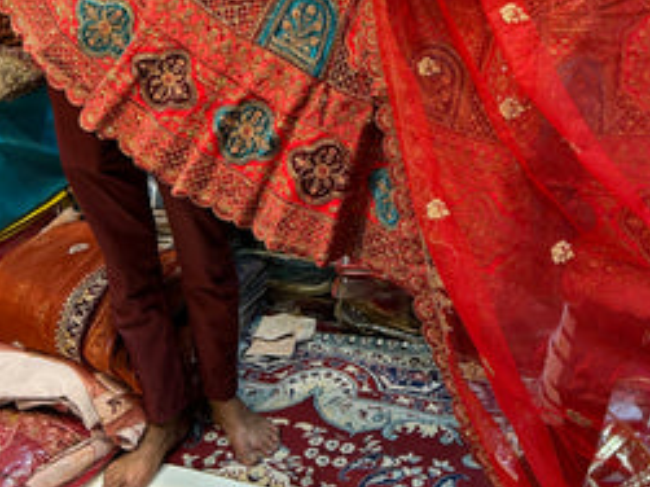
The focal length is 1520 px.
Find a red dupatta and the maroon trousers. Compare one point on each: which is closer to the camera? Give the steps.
Red dupatta: pixel (617, 50), depth ≈ 166.9 cm
Maroon trousers: pixel (143, 270), depth ≈ 235.1 cm
Compare the depths: 166.9 < 235.1
Closer to the camera: red dupatta
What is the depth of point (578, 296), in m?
1.710
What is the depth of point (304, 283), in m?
2.816
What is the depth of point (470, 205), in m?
1.753
